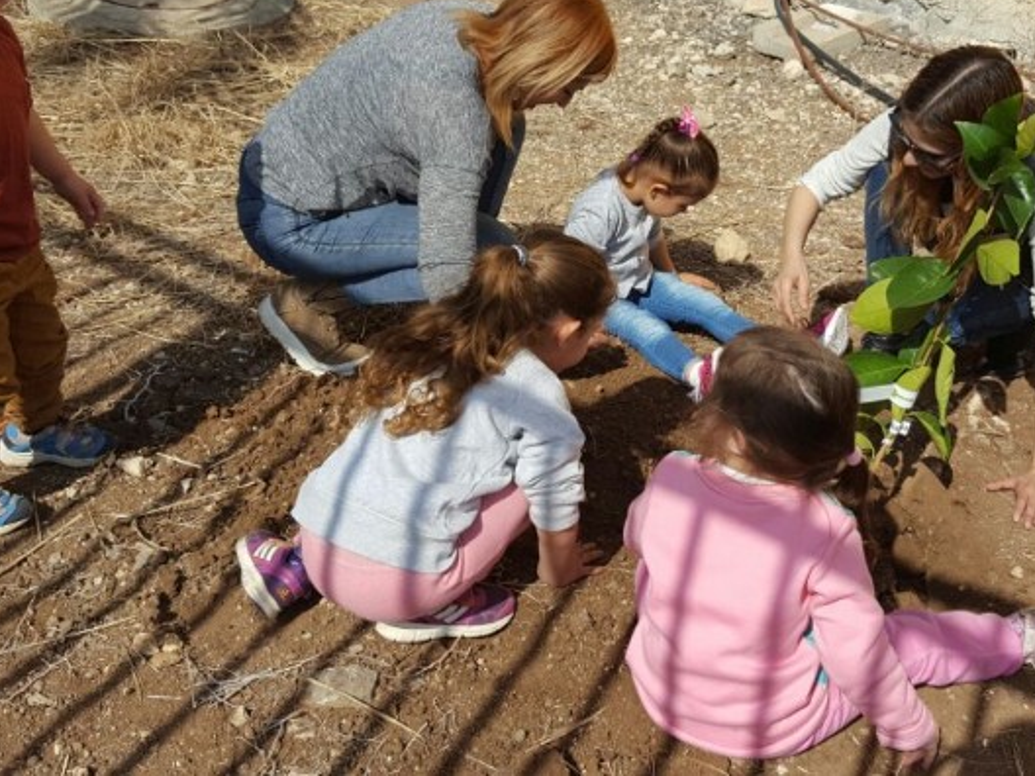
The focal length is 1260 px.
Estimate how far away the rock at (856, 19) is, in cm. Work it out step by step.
Opposite edges: (817, 9), (895, 29)
True span ≈ 41.2 cm
Span in the image = √((895 − 817)² + (29 − 9)²) = 81 px
Distance = focal length × true span ÷ span in the image = 1260 × 41.2 ÷ 81 = 640.9 cm
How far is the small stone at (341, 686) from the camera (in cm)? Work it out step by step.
Opposite edges: (307, 686), (375, 687)
True span ≈ 13.8 cm
Span in the image = √((375 − 307)² + (687 − 686)²) = 68 px
Distance = focal length × true span ÷ span in the image = 1260 × 13.8 ÷ 68 = 255.7 cm
